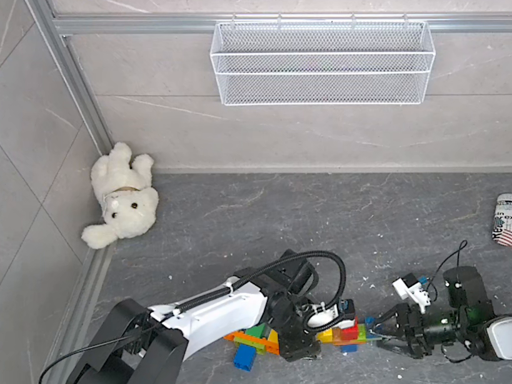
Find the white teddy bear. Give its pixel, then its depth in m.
(122, 185), 1.093 m
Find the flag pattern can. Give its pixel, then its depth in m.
(508, 205), 1.112 m
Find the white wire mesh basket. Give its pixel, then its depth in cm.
(390, 69), 95.5 cm
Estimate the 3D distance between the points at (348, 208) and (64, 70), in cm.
71.9
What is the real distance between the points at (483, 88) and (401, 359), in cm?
64.9
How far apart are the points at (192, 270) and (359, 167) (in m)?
0.526
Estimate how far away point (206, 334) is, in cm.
54.6
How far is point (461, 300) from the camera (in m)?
0.785
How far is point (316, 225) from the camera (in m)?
1.126
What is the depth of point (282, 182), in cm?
121.3
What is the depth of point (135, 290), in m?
1.003
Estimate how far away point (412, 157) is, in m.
1.249
